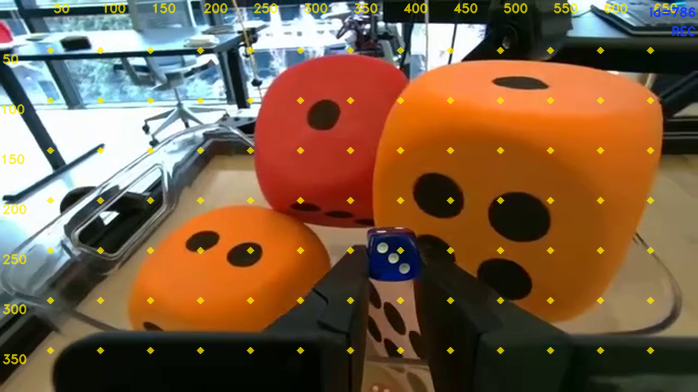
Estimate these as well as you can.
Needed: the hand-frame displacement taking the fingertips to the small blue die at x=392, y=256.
1 millimeter to the right, 5 millimeters up and 6 millimeters back.
